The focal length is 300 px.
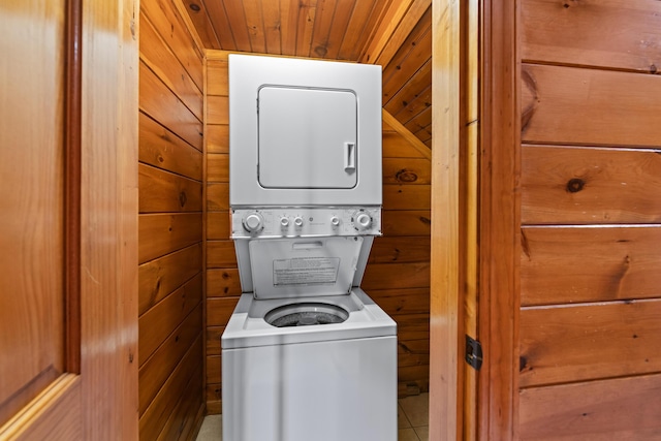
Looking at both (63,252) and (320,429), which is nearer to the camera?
(63,252)

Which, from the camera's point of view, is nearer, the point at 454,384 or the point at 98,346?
the point at 98,346

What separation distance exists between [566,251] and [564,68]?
40cm

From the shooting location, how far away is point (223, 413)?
117 cm

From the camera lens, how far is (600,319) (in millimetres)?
674

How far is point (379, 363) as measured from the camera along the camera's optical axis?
4.27 feet

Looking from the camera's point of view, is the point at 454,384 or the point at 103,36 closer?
the point at 103,36

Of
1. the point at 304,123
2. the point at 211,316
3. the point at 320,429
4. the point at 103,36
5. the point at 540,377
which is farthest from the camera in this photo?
the point at 211,316

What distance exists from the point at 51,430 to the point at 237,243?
1.12 metres

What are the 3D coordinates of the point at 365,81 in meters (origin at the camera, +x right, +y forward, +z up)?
(0.17, 1.50, 0.70)

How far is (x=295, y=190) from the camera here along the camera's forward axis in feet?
4.76

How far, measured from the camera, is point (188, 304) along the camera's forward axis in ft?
5.73

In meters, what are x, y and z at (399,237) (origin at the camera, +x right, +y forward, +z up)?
(0.50, 2.18, -0.12)

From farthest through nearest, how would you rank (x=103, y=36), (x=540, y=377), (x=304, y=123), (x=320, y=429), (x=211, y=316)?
1. (x=211, y=316)
2. (x=304, y=123)
3. (x=320, y=429)
4. (x=540, y=377)
5. (x=103, y=36)

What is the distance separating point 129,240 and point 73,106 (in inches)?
9.9

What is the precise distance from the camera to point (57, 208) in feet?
1.30

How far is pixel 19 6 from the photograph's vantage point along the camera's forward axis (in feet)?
1.10

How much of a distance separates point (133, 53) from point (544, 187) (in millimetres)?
896

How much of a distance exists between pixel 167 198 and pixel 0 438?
1.28 m

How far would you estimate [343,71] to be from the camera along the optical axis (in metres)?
1.48

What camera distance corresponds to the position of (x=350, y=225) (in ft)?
4.96

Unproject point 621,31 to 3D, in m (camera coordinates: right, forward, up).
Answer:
(0.65, 0.67, 0.43)

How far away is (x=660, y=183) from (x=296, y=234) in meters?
1.22
